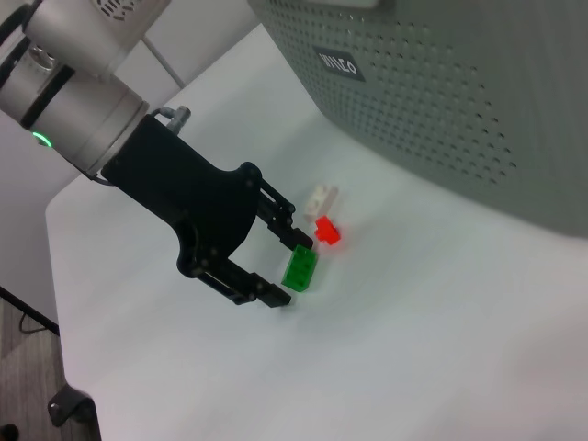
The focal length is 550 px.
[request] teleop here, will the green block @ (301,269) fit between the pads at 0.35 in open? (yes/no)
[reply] No
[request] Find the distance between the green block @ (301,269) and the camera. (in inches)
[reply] 15.6 in
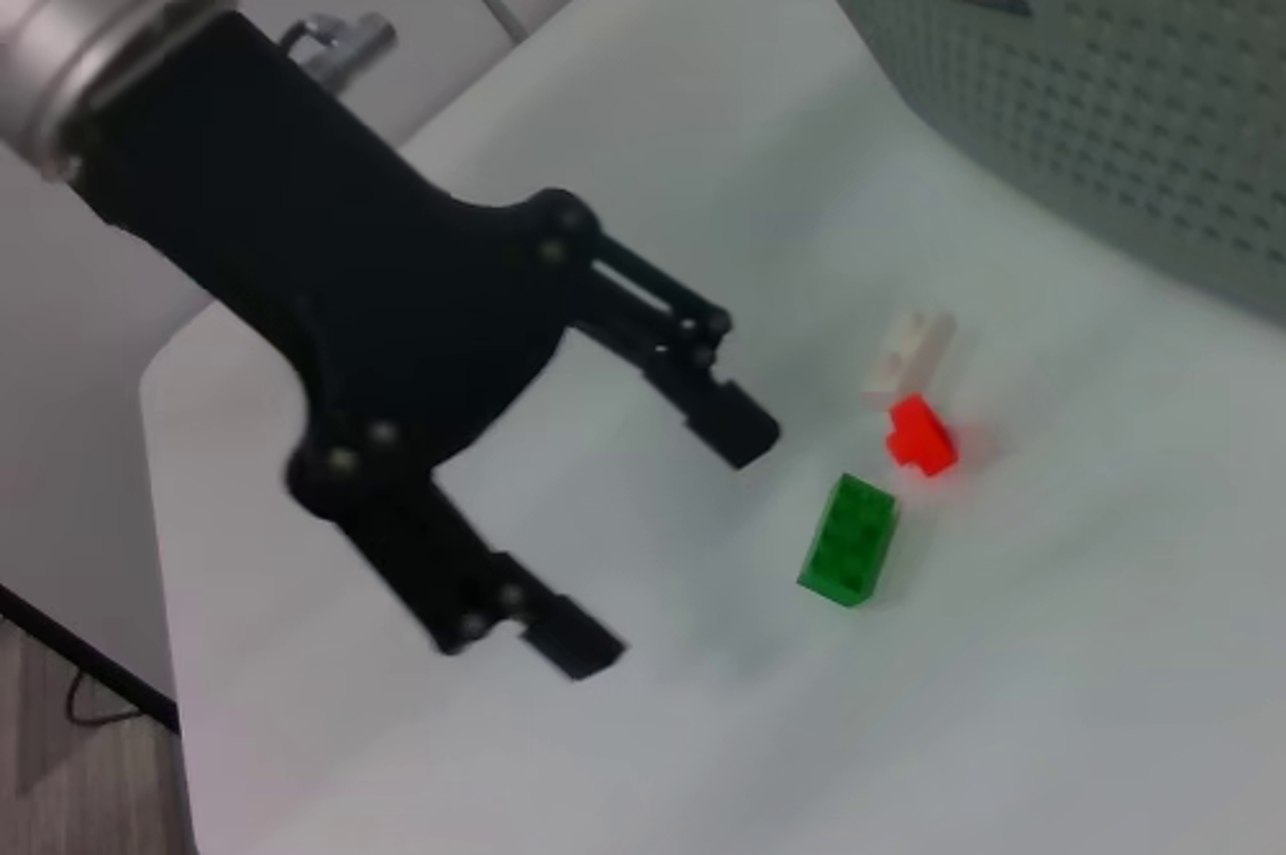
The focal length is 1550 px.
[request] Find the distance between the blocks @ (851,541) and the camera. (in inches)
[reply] 15.6 in
